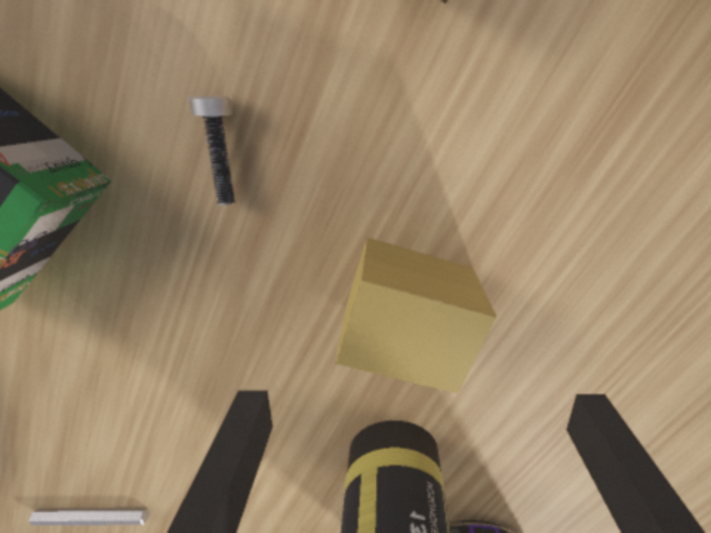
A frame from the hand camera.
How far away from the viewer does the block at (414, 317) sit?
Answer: Approx. 109 millimetres.
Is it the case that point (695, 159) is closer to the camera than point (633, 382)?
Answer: Yes.
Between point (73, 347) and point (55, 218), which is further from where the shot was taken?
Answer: Point (73, 347).
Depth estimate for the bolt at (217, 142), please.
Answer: Approx. 119 millimetres.
